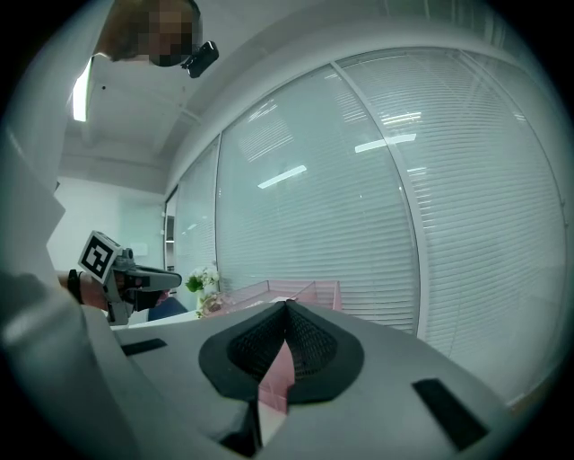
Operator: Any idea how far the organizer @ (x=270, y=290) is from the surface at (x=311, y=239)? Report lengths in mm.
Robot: 292 mm
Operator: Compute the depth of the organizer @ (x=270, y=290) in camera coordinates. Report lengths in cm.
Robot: 57.3 cm
